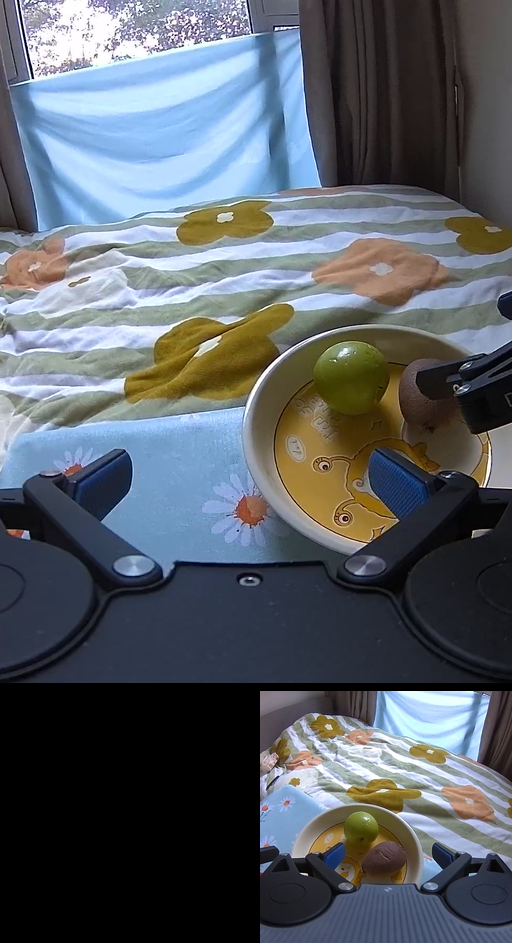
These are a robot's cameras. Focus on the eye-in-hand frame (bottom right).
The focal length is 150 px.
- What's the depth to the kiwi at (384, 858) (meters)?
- 0.186 m
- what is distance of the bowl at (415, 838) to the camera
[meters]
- 0.215 m
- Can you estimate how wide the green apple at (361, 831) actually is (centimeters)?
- 5.4 cm
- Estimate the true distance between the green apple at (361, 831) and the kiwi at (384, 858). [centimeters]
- 5.3 cm
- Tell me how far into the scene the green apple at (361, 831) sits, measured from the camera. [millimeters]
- 207 mm
